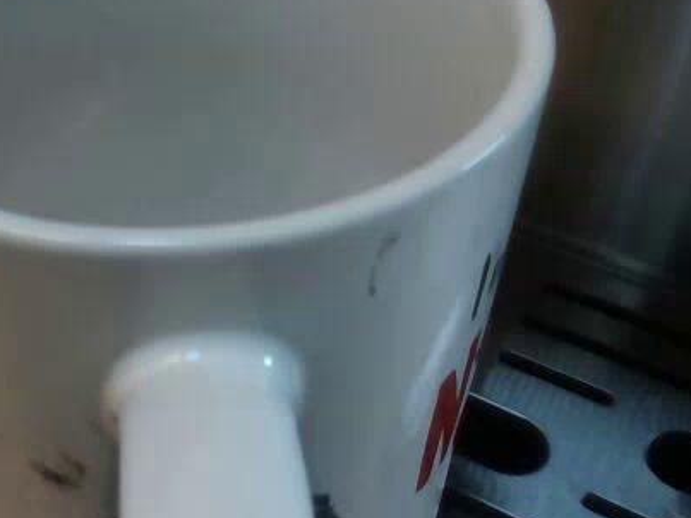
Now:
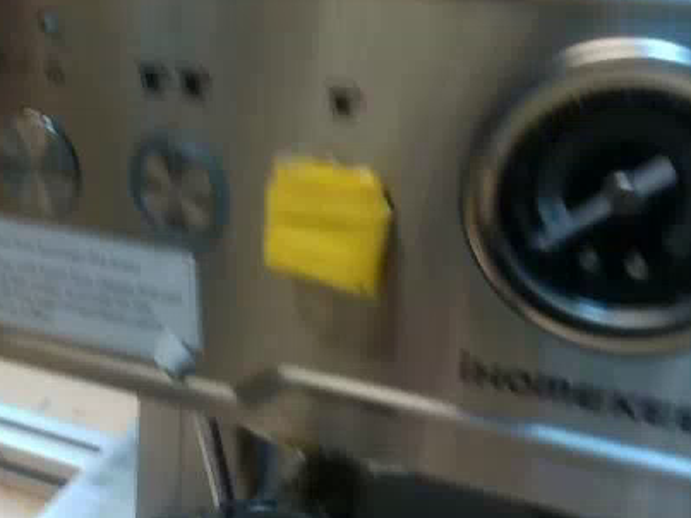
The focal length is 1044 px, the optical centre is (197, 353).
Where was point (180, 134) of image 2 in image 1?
out of view
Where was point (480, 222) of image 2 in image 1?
out of view
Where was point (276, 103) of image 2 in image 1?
out of view
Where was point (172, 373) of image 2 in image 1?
out of view
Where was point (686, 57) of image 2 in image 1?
out of view
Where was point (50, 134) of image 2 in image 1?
out of view
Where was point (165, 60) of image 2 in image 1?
out of view
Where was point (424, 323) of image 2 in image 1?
out of view
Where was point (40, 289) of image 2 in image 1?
out of view
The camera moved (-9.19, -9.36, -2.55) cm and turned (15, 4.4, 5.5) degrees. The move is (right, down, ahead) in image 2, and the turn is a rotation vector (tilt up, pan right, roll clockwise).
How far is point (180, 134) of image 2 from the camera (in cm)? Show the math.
In image 1: out of view, so can't triangulate
Estimated depth ≈ 18.6 cm
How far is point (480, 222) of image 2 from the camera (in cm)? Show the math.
In image 1: out of view, so can't triangulate
Estimated depth ≈ 17.1 cm
